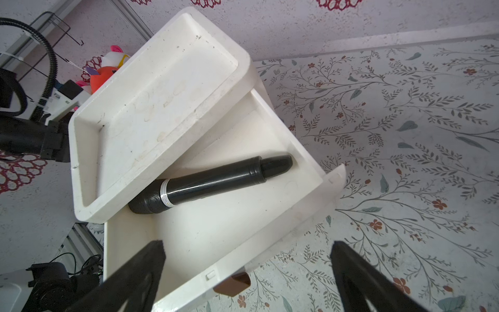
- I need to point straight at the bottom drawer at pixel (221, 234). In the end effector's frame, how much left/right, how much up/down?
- Left: 1.3 in, down: 3.7 in.
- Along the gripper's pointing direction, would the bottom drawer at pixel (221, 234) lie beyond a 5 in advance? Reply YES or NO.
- NO.
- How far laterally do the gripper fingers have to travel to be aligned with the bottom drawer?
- Left: 1.3 in.
